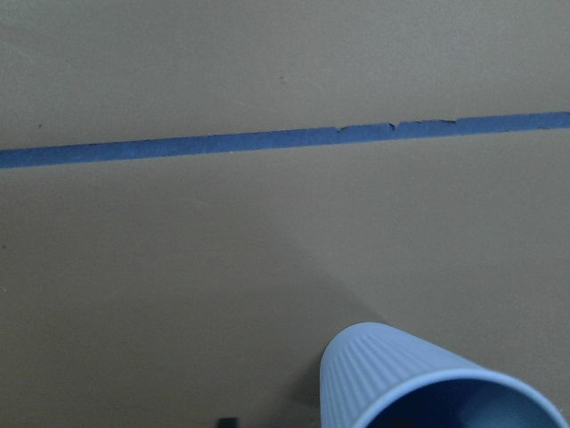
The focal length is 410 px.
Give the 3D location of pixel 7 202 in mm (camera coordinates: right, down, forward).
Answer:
(-149, -7, 222)

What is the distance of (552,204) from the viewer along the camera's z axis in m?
0.242

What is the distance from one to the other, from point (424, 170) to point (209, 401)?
0.580 ft

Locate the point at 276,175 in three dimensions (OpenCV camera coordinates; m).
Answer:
(-0.005, -0.023, 0.231)

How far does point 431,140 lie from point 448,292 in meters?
0.088

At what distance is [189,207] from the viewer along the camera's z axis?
0.228 m

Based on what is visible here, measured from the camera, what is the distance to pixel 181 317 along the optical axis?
22.8cm

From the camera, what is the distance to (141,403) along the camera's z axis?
227 millimetres

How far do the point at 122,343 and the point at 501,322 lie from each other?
0.215m

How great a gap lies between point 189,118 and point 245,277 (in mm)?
93

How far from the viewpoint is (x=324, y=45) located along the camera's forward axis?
0.233m

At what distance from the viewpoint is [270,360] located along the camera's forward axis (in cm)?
23.1

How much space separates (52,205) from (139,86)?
8.0 centimetres

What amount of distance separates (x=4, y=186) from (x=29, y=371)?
3.95 inches

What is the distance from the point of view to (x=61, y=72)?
0.223 m

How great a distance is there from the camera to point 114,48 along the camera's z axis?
8.86 inches

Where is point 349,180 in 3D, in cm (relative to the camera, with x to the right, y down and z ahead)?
(3.6, -2.0, 23.4)

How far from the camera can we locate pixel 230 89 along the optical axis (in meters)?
0.229
